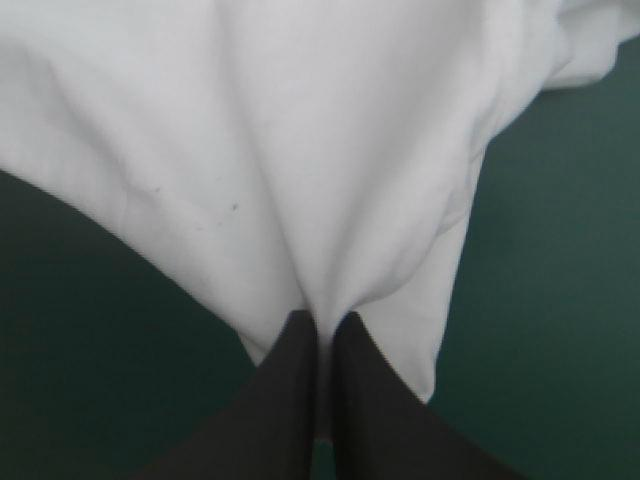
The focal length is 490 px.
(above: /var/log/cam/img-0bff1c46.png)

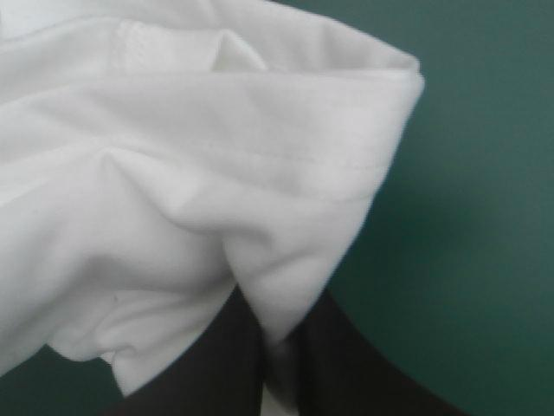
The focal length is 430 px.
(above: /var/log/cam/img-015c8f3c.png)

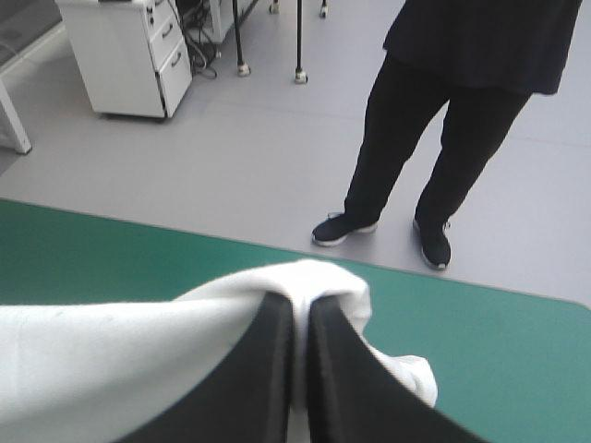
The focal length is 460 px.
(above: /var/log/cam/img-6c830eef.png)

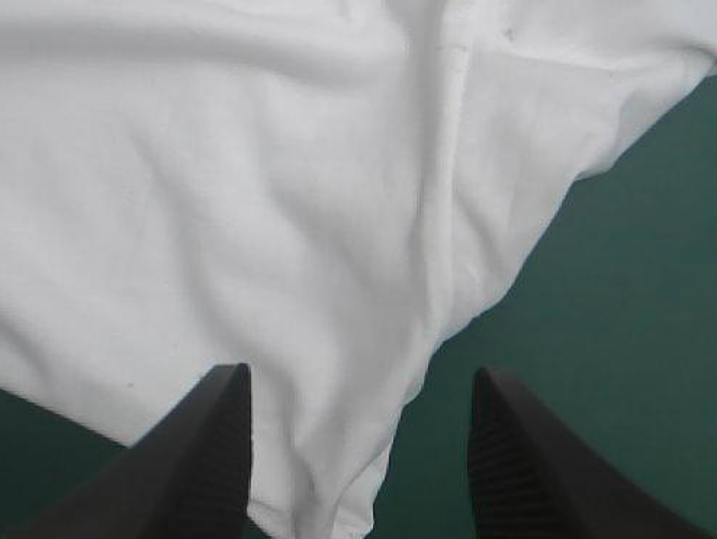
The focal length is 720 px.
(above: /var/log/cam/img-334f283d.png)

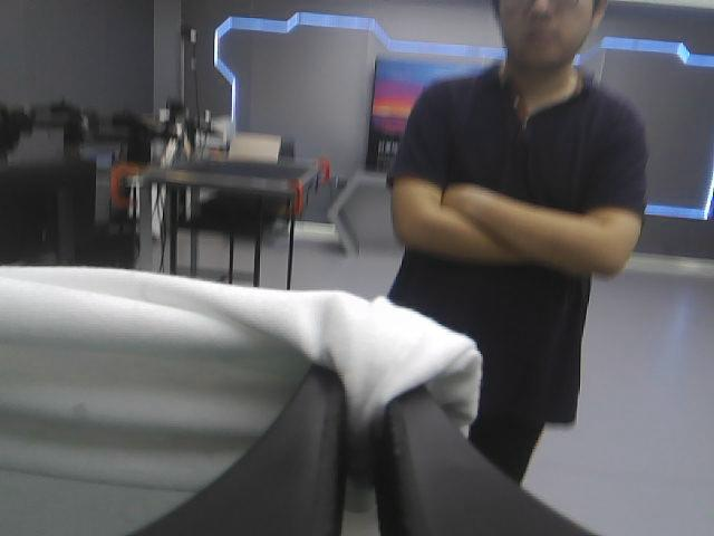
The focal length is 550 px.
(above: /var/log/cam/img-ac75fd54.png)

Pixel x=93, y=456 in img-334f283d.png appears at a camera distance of 29.2 centimetres.
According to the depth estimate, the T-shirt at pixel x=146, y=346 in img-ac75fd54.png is 12.7 centimetres from the camera.
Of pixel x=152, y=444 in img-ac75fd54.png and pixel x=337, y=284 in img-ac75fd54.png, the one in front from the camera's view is pixel x=152, y=444 in img-ac75fd54.png.
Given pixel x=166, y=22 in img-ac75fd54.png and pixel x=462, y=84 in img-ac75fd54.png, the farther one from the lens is pixel x=166, y=22 in img-ac75fd54.png.
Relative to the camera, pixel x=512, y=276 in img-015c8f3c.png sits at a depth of 14.9 centimetres.
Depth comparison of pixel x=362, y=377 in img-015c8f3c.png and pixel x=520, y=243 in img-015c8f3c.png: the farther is pixel x=520, y=243 in img-015c8f3c.png.
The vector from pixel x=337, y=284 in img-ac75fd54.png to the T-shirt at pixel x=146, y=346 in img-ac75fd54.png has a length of 375.0 centimetres.
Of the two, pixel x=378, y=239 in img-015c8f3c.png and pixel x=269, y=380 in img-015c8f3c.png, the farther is pixel x=378, y=239 in img-015c8f3c.png.
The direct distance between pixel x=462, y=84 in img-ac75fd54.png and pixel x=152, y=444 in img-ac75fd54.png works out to 85.7 centimetres.
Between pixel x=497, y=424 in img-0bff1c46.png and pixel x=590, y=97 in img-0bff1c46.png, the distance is 14.7 centimetres.
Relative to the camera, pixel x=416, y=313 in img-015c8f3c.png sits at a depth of 15.8 centimetres.
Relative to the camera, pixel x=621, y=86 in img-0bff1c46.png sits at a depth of 19.5 centimetres.
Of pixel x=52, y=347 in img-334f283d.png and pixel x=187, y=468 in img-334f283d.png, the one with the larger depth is pixel x=52, y=347 in img-334f283d.png.
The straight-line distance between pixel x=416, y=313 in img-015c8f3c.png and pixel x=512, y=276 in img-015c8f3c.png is 3.5 centimetres.
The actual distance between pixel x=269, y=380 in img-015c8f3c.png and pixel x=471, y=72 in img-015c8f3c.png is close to 11.0 centimetres.
